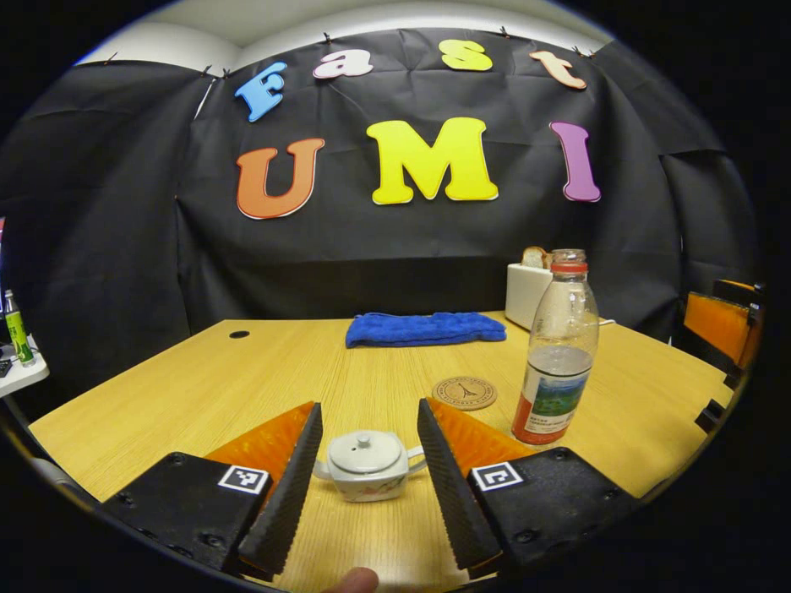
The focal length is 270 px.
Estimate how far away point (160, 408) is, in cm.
24.9
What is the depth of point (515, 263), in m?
0.611
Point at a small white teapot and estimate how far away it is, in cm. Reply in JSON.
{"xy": [368, 465], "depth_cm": 12.5}
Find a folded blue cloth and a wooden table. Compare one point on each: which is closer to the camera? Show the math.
Folded blue cloth: pixel (424, 329), depth ≈ 53.4 cm
Wooden table: pixel (239, 382), depth ≈ 35.7 cm
Compare the depths: 35.7 < 53.4
Closer: wooden table
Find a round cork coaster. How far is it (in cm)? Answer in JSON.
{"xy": [463, 392], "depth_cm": 31.5}
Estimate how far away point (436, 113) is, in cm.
58.9
